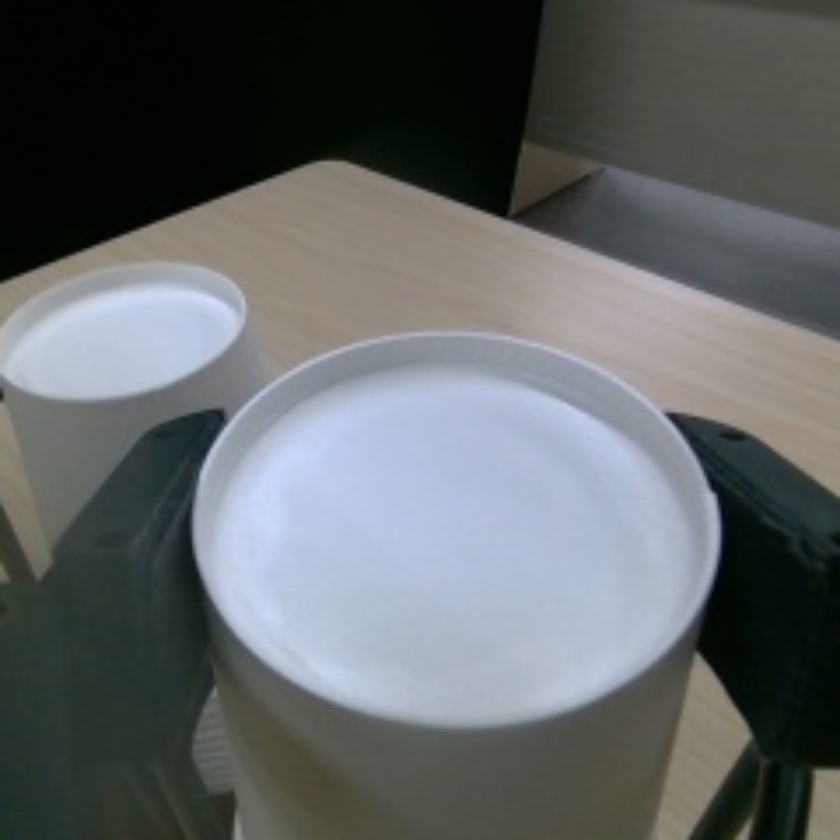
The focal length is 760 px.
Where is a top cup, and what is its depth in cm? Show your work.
Pixel: (453, 544)
Edge pixels: (204, 586), (712, 586)
Size in the image = 712 − 204 = 508 px
Physical size ≈ 4.9 cm
Distance from the camera = focal length × physical size ÷ size in the image = 760 × 4.9 ÷ 508 = 7.3 cm
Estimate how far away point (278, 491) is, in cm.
8.6
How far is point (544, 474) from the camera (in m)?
0.086
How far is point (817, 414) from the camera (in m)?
0.361
